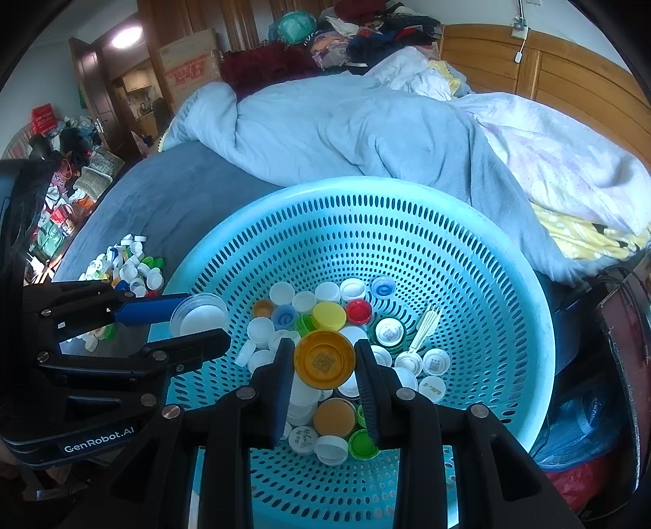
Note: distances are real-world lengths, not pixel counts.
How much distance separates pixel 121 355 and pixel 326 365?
14.50 inches

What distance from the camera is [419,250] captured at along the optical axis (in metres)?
0.294

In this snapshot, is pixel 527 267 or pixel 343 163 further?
pixel 343 163

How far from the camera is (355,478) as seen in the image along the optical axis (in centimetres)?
17.2

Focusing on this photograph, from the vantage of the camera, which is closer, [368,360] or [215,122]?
[368,360]

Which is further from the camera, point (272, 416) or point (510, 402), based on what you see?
point (510, 402)

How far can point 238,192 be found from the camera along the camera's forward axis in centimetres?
55.7

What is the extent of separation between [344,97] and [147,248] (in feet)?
2.725

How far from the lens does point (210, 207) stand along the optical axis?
532 millimetres

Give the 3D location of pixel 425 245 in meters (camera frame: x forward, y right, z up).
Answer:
(0.283, 0.128, 0.044)

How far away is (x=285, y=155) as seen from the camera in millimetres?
550

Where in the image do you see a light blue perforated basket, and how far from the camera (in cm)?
[509,285], 18.7 cm

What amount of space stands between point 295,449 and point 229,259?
0.722 ft

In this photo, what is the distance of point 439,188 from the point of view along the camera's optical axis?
35.0 cm

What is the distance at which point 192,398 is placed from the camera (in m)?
0.184

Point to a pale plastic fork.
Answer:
(425, 328)

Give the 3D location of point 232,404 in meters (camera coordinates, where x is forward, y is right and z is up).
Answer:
(0.069, -0.028, -0.039)

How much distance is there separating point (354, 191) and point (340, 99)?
2.320 feet

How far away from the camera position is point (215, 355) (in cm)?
13.1

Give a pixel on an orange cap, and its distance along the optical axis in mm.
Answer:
[324, 358], 111 mm
